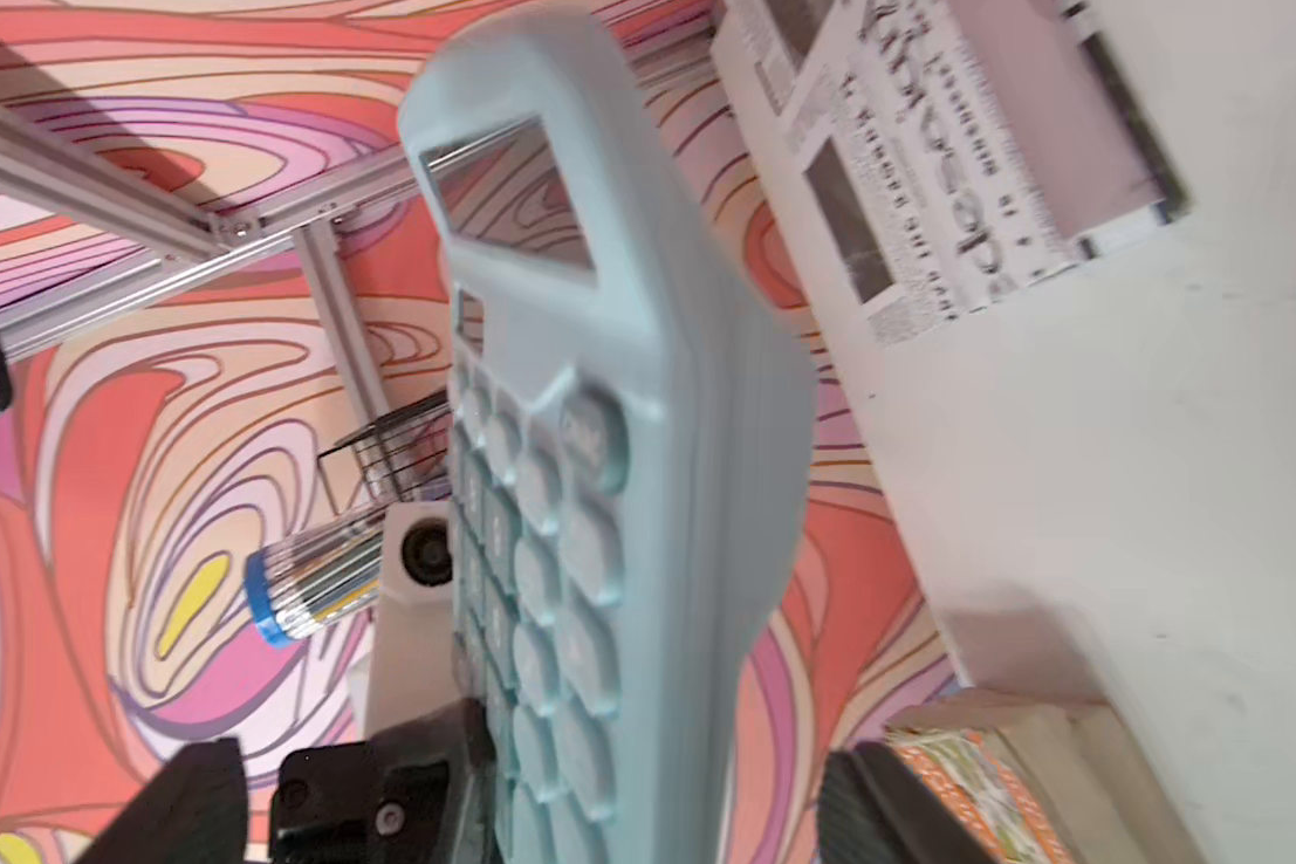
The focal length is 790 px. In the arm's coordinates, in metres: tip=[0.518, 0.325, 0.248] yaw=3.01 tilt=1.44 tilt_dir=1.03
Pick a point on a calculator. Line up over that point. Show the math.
Calculator: at (628, 463)
Where the gripper would land: (666, 752)
Gap right in the image ≈ -0.032 m
Gap up in the image ≈ -0.004 m
Image right, in the arm's axes = (cos(yaw), sin(yaw)) = (cos(3.01), sin(3.01)) = (-0.991, 0.131)
Image up, in the arm's axes = (-sin(yaw), cos(yaw)) = (-0.131, -0.991)
Move = gap right · image right + gap up · image up = -0.032 · (-0.991, 0.131) + (-0.004) · (-0.131, -0.991) = (0.032, 0.000) m
New position = tip + move = (0.518, 0.325) + (0.032, 0.000) = (0.550, 0.325) m
Length of the move = √(0.032² + 0.000²) = 0.032 m
Lined up before moving (within 0.02 m)? 0.032 ≥ 0.02, so no
